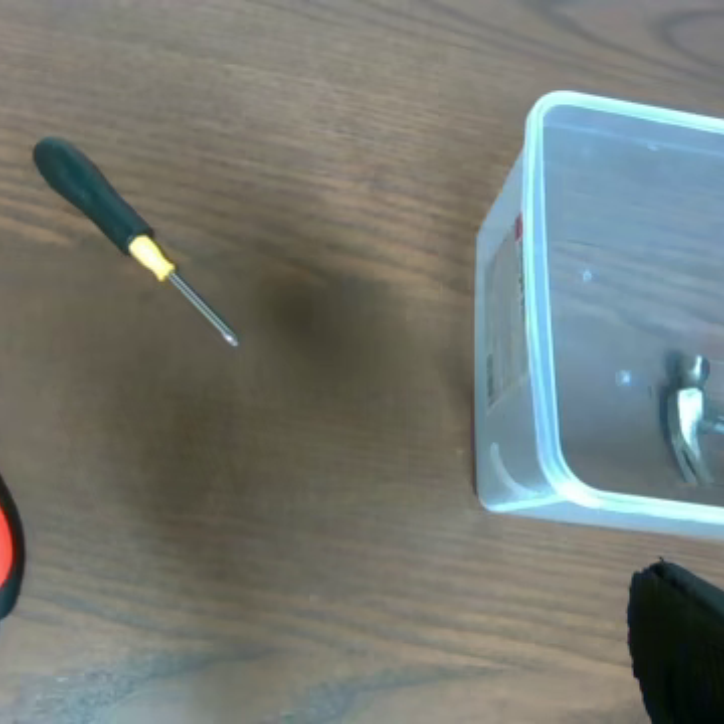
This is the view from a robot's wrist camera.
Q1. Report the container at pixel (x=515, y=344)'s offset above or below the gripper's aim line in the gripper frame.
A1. Shift 3.8 centimeters down.

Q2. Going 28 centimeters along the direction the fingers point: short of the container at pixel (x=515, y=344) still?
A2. no

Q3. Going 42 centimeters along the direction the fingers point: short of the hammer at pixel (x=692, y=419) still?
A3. no

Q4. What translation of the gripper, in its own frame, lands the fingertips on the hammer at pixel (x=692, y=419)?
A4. It's 20.1 centimeters right, 10.7 centimeters down and 22.7 centimeters forward.

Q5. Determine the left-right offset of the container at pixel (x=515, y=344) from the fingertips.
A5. It comes to 8.2 centimeters right.

